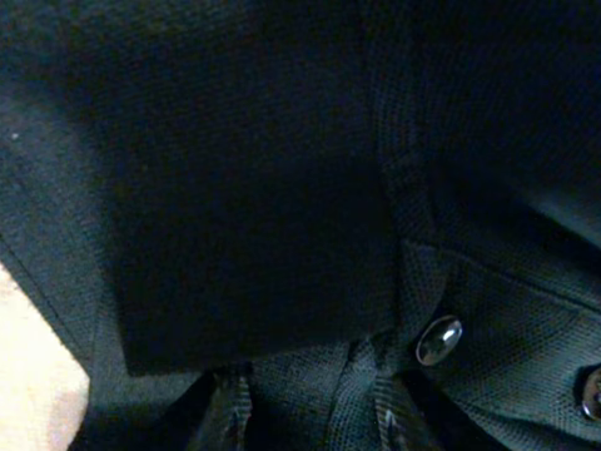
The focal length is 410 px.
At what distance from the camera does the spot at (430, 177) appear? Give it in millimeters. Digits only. 90
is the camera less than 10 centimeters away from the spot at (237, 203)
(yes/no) Yes.
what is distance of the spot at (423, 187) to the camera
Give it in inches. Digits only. 3.6
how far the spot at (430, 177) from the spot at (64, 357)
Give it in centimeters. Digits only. 9.1
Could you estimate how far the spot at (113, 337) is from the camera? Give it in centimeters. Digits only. 8.8
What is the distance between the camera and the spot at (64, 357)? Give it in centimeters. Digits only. 9.2
